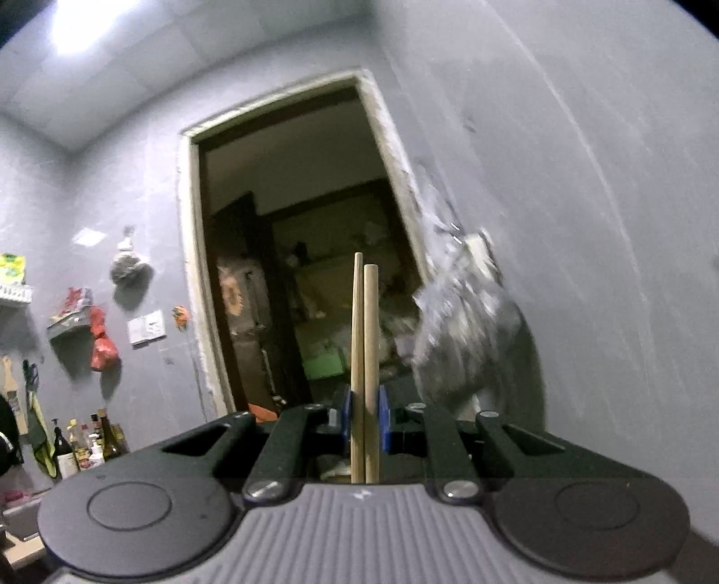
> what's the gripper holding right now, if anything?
It's holding a pair of light wooden sticks that look like chopsticks.
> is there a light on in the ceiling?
Yes, there's a bright light on in the ceiling at the top left.
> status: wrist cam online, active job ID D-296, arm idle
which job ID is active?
The active job ID is D-296.
> Determine whether the surface at (x=528, y=276) is positioned at a distance of less than 0.39 m from the camera. Yes or no?
No
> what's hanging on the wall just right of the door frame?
clear plastic bags
> The surface at (x=339, y=181) or the surface at (x=267, y=386), farther from camera?
surface at (x=339, y=181)
> At what distance from the camera does the doorway near (x=292, y=251) appear, in m? A rough figure will do.
2.3
